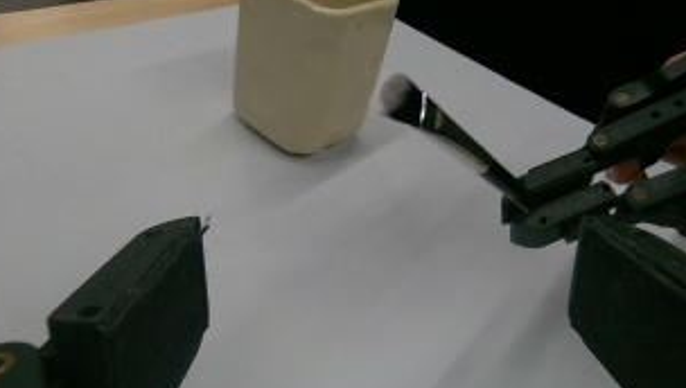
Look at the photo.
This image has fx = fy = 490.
Question: In this picture, how far from the camera is the spot at pixel (391, 269)?
1: 29 centimeters
2: 47 centimeters
Answer: 1

Question: Which has the lower depth value, the bristles at (402, 95) or the spot at pixel (215, 174)?
1: the spot at pixel (215, 174)
2: the bristles at (402, 95)
Answer: 2

Question: What distance is the spot at pixel (556, 386) from the camera at?
1: 13 centimeters
2: 3 centimeters
3: 25 centimeters
4: 7 centimeters
Answer: 3

Question: Estimate the camera's range to the cup at (312, 53).
1: 75 centimeters
2: 47 centimeters
3: 29 centimeters
Answer: 3

Question: From where this photo was taken, how far away is the spot at pixel (235, 276)?
1: 17 centimeters
2: 39 centimeters
3: 12 centimeters
4: 26 centimeters
Answer: 4

